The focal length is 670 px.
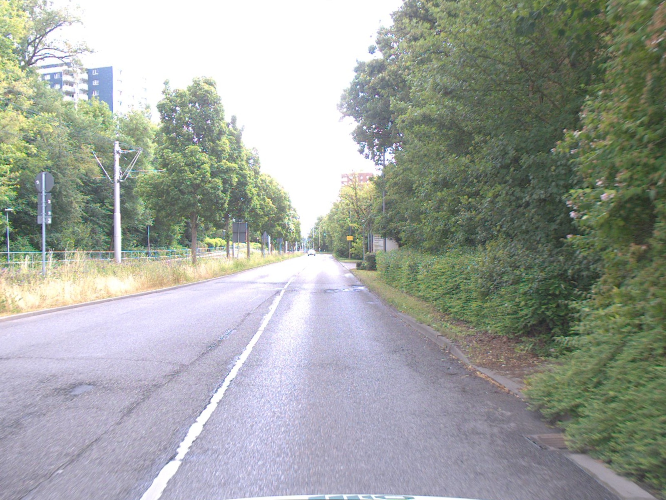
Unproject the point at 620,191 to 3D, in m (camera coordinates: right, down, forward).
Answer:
(2.53, -0.49, 5.94)

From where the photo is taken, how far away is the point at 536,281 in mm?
9467

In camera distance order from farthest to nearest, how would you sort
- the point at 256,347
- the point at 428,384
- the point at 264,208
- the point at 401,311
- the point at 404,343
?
the point at 264,208 > the point at 401,311 > the point at 404,343 > the point at 256,347 > the point at 428,384

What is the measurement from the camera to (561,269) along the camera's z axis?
952cm

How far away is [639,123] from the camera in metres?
5.87

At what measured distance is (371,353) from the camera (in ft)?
34.2

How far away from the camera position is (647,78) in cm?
574

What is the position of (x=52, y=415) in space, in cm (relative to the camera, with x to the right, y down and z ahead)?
(-260, 146, 621)

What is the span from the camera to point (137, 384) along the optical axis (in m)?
7.65

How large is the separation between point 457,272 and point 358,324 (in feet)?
7.82

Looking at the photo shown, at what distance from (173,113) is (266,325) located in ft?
85.7

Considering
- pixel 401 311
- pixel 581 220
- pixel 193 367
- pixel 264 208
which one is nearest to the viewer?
pixel 581 220

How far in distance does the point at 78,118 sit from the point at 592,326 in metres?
63.5

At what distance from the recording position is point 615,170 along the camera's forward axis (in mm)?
6218

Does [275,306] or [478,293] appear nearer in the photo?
[478,293]

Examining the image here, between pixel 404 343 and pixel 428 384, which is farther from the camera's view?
pixel 404 343

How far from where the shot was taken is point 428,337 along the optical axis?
12.3 metres

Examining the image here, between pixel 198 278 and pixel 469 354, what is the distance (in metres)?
24.3

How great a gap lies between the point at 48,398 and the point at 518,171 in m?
8.16

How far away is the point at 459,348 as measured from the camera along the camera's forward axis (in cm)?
1020

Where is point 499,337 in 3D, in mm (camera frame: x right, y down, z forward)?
(2604, 1308, 10564)

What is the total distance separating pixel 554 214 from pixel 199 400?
6.53 metres

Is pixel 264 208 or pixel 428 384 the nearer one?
pixel 428 384
